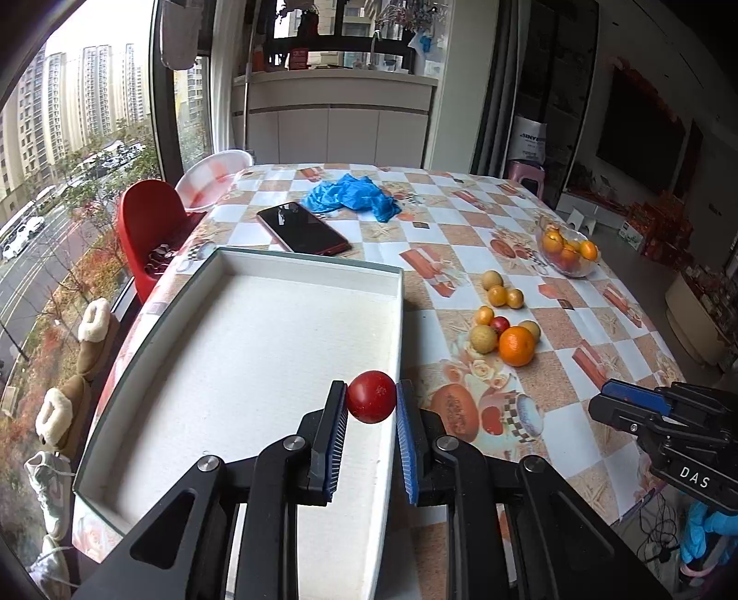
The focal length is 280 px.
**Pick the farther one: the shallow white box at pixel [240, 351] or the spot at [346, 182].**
The spot at [346, 182]

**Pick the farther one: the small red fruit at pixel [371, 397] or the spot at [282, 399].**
The spot at [282, 399]

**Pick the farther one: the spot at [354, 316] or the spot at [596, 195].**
The spot at [596, 195]

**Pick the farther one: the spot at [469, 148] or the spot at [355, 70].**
The spot at [469, 148]

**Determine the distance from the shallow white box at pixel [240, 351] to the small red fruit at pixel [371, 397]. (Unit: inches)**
6.5 inches

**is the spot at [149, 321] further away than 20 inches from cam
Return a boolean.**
False

